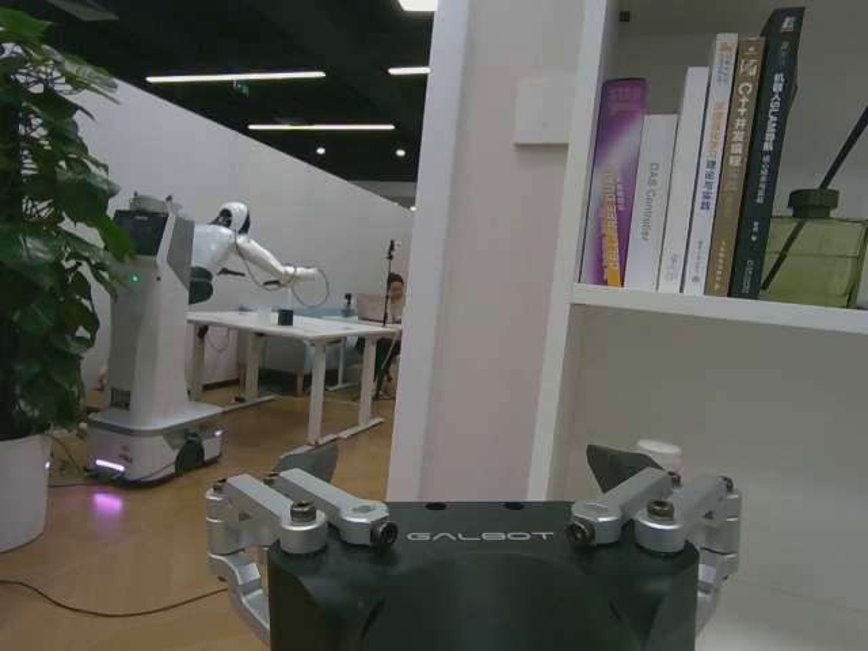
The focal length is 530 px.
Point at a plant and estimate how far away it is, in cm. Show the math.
Position in the image: (56, 189)
Edge pixels: (65, 54), (65, 425)
Size in pixels = 425 - 54 = 371 px
True size: about 130.5 cm
Distance from the camera = focal length * true size / size in pixels = 530 * 130.5 / 371 = 186.4 cm
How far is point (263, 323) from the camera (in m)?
3.395
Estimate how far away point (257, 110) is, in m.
6.879
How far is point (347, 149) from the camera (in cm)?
677.5
